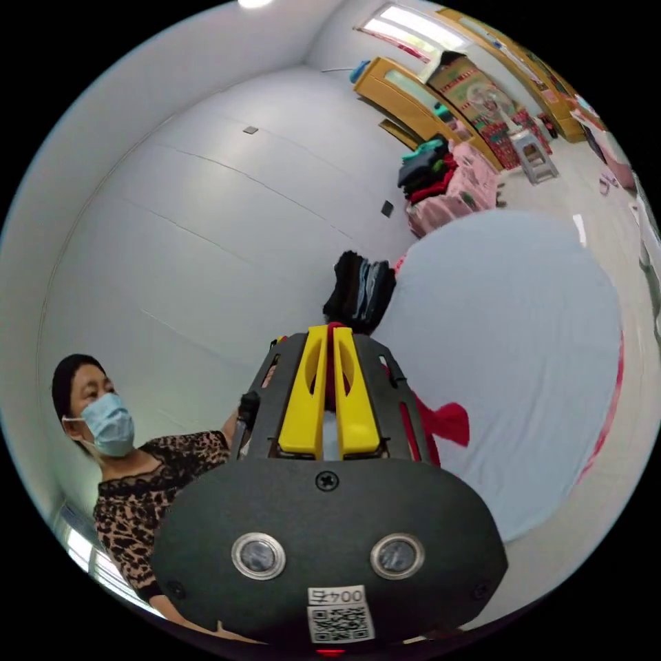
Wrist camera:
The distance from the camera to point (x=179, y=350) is 1.147m.
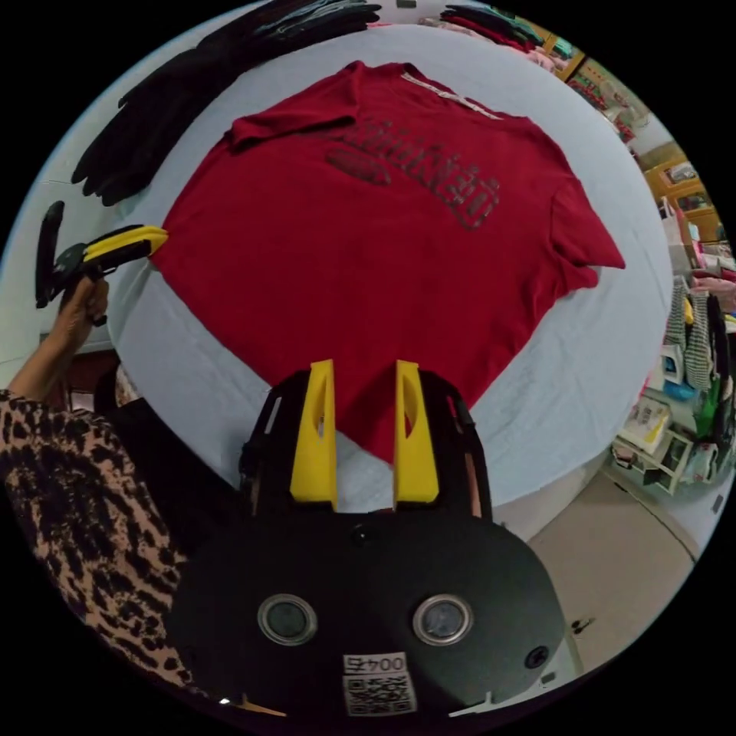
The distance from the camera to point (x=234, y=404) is 0.300m.
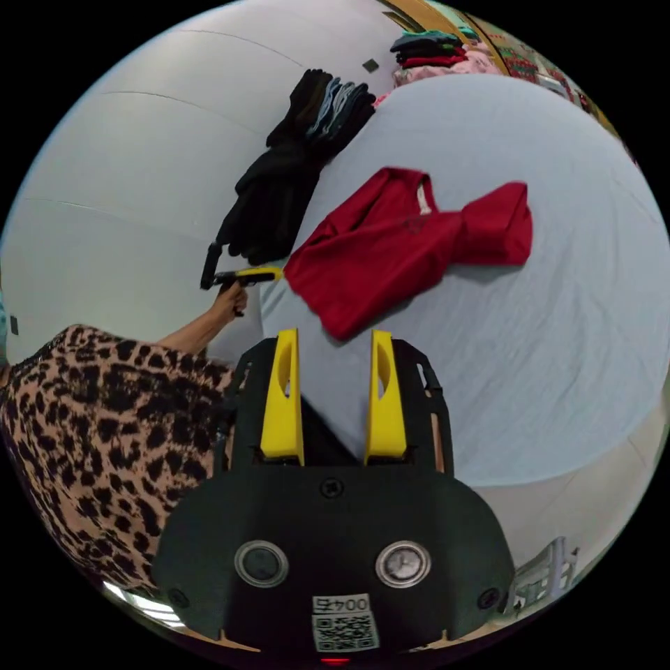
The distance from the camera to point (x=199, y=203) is 0.635m.
